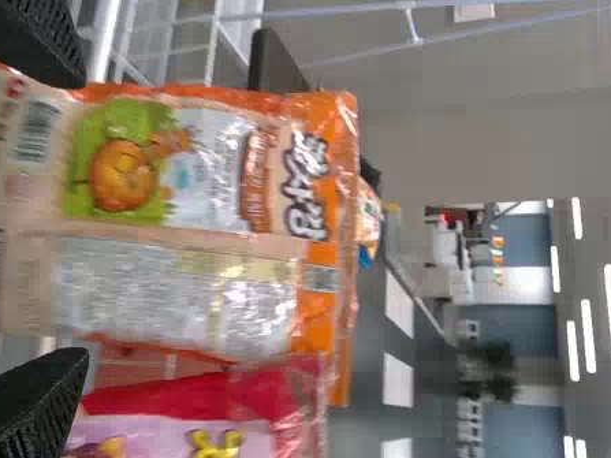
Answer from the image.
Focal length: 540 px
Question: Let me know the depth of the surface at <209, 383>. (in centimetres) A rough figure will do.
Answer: Around 27 centimetres

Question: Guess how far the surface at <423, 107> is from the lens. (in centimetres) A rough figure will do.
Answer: Around 159 centimetres

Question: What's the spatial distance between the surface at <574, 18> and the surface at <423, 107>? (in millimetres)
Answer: Around 457 millimetres

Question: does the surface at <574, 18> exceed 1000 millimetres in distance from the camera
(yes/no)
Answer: Yes

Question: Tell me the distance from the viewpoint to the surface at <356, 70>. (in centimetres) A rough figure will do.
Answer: Around 168 centimetres

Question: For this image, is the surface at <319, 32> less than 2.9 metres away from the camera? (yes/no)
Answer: Yes

